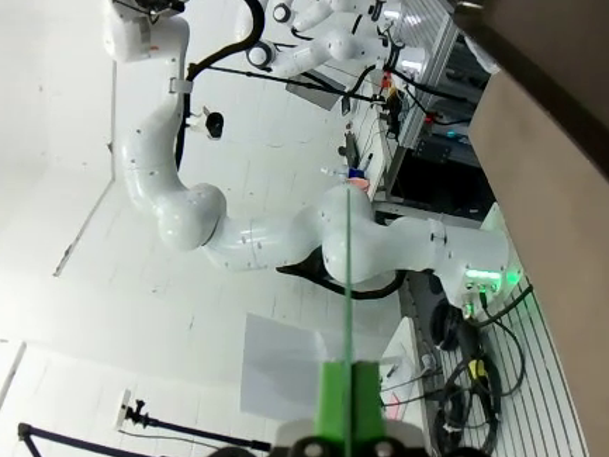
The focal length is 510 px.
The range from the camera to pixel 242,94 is 326.6 centimetres.
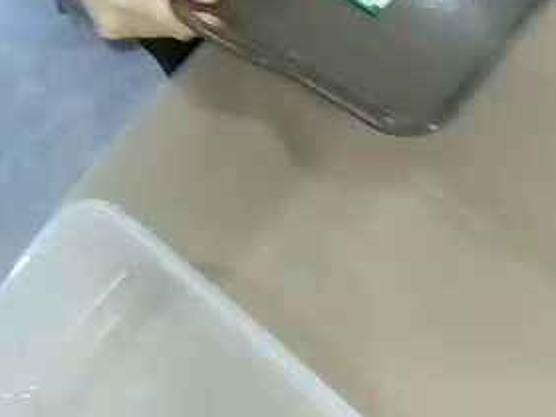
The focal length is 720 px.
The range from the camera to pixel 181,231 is 60.8 centimetres.
